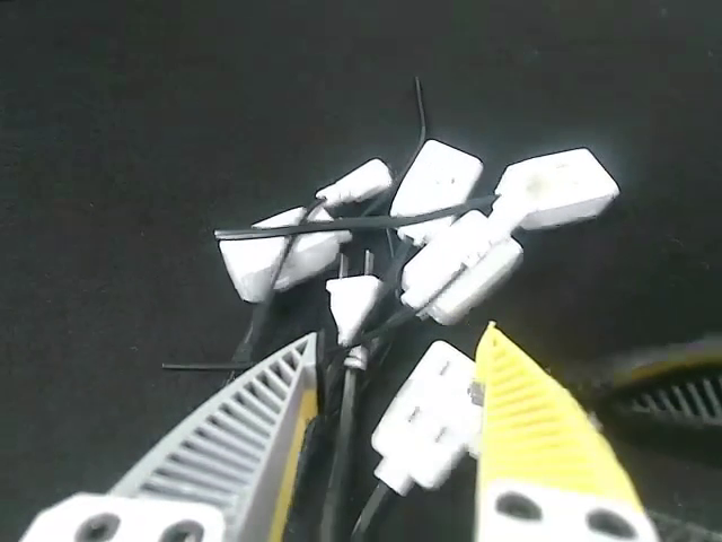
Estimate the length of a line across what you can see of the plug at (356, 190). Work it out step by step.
True span ≈ 1.4 cm
Opposite edges: (348, 173), (361, 200)
Span in pixels = √((361 - 348)² + (200 - 173)²) = 30 px
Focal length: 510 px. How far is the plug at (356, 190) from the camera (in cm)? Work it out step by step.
Depth = focal length · true span / span in pixels = 510 · 1.4 / 30 = 23.8 cm
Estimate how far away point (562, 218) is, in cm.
24.8
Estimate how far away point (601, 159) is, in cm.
28.0
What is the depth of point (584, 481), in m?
0.080
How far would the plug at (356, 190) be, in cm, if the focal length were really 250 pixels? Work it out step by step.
Depth = focal length · true span / span in pixels = 250 · 1.4 / 30 = 11.7 cm
